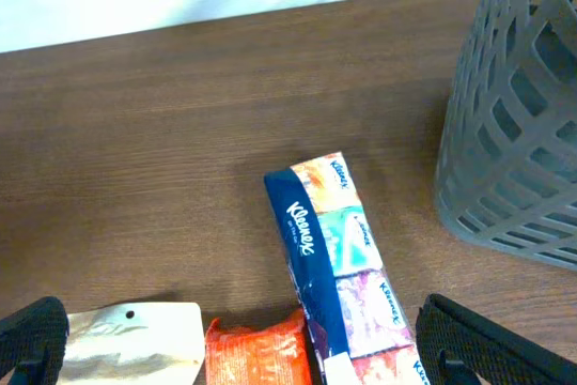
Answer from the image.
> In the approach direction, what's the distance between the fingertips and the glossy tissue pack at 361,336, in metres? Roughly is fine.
0.10 m
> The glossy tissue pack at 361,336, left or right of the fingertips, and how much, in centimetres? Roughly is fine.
8 cm right
